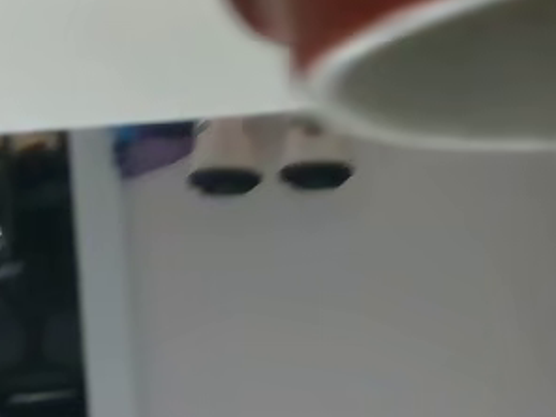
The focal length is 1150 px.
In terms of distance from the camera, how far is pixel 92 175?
144.9 cm

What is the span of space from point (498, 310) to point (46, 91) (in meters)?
0.95

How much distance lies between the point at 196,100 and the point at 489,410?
92.1 centimetres

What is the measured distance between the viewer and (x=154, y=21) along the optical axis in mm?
397

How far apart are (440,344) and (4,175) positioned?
1.55m

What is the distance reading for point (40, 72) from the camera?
1.484 ft

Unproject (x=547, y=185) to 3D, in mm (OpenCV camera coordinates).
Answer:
(312, -27, 1351)

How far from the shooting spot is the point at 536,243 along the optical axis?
1.35 m

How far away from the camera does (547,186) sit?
4.433ft

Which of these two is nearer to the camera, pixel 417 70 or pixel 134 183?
pixel 417 70

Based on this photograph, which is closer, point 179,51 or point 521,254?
point 179,51

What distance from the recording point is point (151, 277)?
1.43m

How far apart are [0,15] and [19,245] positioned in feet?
7.92

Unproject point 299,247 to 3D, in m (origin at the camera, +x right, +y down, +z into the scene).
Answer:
(0.026, 0.047, 1.398)

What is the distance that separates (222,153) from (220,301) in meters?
0.21

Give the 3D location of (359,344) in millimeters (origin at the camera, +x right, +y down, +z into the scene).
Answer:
(98, 164, 1380)

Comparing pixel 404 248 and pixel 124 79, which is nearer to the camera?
pixel 124 79

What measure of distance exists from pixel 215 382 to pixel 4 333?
61.36 inches

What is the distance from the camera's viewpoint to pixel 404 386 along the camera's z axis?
136.9 centimetres

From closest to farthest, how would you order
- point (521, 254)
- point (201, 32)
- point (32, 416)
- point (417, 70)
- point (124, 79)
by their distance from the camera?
point (417, 70)
point (201, 32)
point (124, 79)
point (521, 254)
point (32, 416)

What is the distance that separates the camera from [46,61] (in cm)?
43.6

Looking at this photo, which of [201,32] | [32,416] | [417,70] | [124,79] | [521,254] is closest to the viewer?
[417,70]

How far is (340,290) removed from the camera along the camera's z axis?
1387 millimetres
